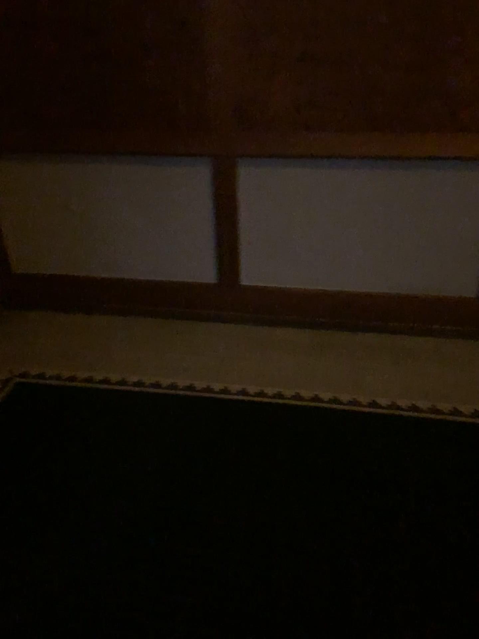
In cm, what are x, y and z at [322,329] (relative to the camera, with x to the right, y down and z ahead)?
(43, 9, 274)

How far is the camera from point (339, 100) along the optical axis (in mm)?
2213

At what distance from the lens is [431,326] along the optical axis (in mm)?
2646

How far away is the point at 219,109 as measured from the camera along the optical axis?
232 centimetres

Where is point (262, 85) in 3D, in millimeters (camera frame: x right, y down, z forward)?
(99, -954, 2236)

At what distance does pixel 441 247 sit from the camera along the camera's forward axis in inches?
96.9

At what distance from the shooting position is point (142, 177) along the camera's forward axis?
2572mm

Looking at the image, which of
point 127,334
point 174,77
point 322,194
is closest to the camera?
point 174,77

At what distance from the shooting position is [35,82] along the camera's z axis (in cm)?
241

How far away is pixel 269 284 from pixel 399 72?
1.12 meters

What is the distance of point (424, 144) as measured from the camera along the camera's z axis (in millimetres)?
2230

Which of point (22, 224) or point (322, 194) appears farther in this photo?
point (22, 224)

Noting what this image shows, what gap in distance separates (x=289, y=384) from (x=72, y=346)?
1.11 metres

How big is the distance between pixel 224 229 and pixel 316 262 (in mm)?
480

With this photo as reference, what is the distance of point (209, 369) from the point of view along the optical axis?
2.48 meters

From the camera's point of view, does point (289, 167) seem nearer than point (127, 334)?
Yes

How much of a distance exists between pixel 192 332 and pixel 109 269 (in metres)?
0.57

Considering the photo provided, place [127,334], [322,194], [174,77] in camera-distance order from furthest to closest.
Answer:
[127,334] > [322,194] > [174,77]

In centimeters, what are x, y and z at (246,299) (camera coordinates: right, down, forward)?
(4, -7, 278)

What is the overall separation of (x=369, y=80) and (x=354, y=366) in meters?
1.23

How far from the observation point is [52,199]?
2.72 m

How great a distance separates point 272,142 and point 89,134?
0.85 m

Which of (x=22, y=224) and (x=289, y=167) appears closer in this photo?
(x=289, y=167)
